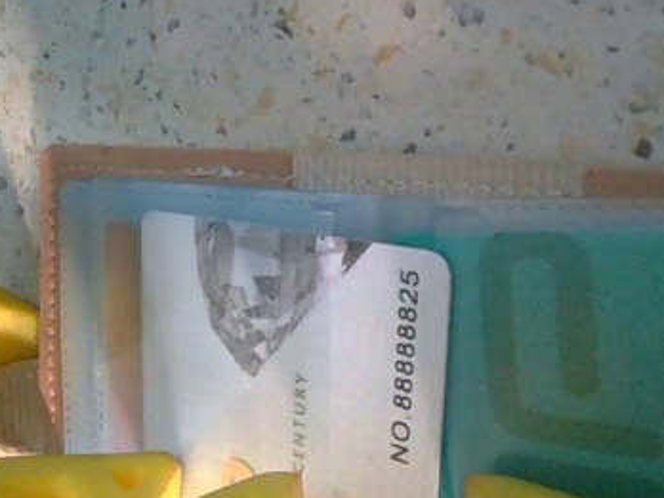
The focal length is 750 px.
* **true distance the spot at [33, 237] to the spot at [447, 386]:** 9.5 cm.
* **the spot at [149, 468] compared to the spot at [456, 390], nearer:** The spot at [456, 390].
* **point-to-point distance the spot at [533, 228]–the spot at [456, 390]:** 2.2 cm.
* **the spot at [447, 386] depth from viewpoint:** 9.2 cm.
* **line length the spot at [605, 355] to the spot at [75, 16]:** 10.8 cm.
* **the spot at [605, 355] depth from viewpoint:** 8.1 cm.
* **camera depth of the spot at [33, 237]:** 15.0 cm.
